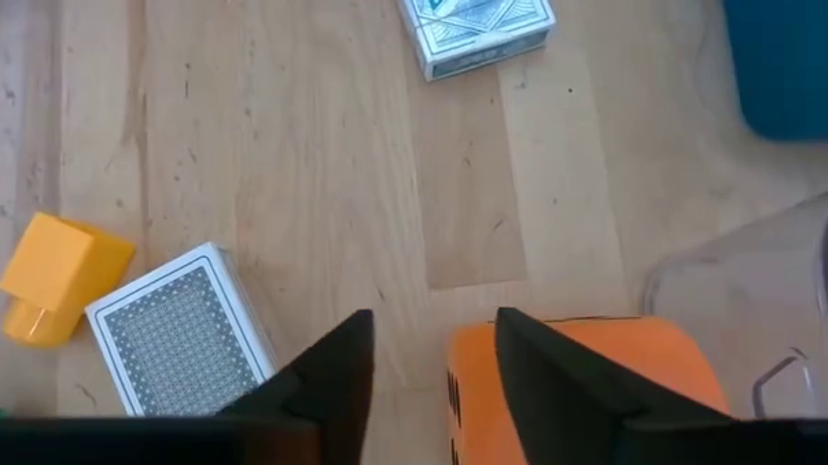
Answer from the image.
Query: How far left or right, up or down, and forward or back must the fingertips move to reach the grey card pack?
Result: Approximately 10.7 cm left, 5.0 cm down and 7.4 cm forward.
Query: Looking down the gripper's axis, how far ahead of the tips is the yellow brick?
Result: Something like 7.8 cm.
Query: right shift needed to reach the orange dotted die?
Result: yes
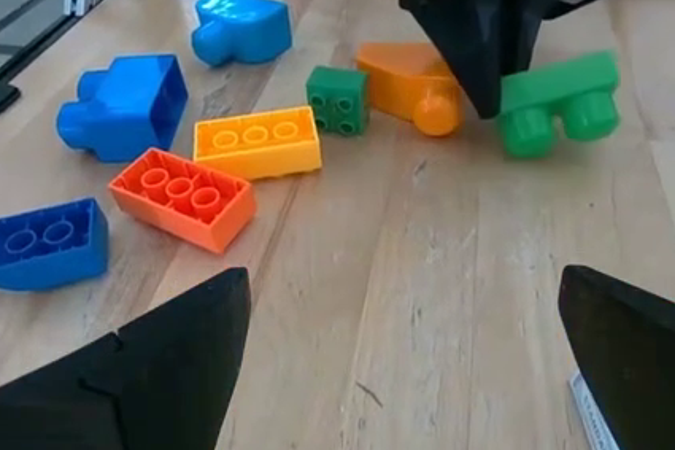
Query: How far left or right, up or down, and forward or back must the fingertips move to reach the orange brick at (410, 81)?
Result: Approximately 2.1 cm right, 1.6 cm up and 19.8 cm forward.
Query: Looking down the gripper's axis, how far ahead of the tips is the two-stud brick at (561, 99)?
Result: Something like 16.5 cm.
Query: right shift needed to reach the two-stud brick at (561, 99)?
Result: yes
